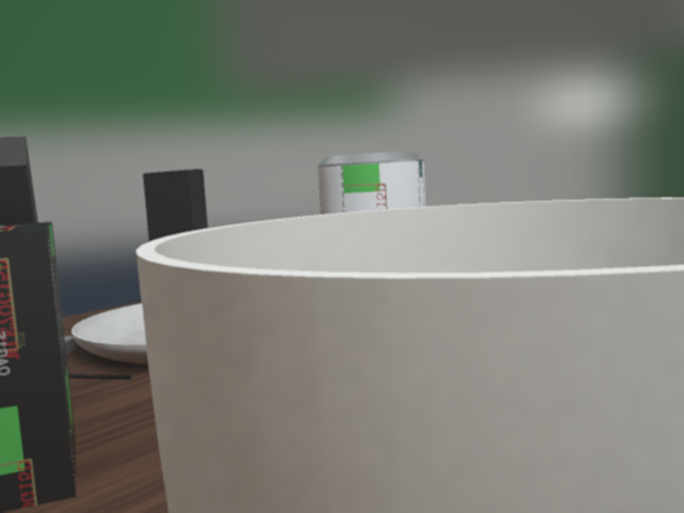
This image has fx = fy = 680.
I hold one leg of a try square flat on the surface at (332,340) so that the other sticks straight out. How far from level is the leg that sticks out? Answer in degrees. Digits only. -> 1
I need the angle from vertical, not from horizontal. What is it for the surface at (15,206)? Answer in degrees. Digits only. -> 32
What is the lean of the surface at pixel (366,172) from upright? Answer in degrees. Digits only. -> 0
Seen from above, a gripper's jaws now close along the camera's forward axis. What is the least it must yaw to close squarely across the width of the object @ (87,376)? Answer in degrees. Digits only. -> 14
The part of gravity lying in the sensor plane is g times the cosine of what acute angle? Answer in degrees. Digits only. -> 7
